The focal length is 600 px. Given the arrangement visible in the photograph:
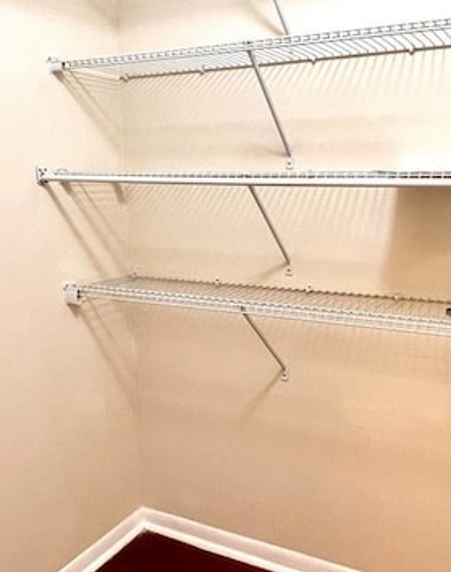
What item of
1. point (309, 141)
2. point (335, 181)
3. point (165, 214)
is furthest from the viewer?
point (165, 214)

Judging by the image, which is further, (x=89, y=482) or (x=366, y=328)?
(x=89, y=482)

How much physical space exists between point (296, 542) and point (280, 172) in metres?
1.21

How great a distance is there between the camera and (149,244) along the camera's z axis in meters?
2.08

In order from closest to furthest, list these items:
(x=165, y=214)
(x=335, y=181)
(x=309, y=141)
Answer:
(x=335, y=181) → (x=309, y=141) → (x=165, y=214)

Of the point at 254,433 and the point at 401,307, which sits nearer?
the point at 401,307

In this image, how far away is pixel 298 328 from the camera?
187 cm

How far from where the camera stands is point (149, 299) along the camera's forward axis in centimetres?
186

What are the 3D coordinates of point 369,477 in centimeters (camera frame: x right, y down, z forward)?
(44, 57, 185)

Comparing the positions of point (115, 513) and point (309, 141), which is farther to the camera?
point (115, 513)

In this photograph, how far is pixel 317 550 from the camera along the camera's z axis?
1.99 m

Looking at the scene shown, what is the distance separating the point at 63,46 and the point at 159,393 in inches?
47.5

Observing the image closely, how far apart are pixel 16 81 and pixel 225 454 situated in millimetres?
1363

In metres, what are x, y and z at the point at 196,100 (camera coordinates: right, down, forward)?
(-0.09, -0.60, 1.88)

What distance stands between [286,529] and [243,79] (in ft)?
4.78

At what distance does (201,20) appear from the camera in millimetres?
1824

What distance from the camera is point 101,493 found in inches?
83.9

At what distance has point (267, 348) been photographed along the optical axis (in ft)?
6.32

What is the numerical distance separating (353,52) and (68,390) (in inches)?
52.6

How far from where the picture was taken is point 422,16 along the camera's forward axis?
4.96 feet

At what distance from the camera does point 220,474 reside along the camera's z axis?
6.98 feet

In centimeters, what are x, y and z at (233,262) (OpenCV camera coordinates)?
(3, -8, 193)

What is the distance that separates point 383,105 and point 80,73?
3.09ft
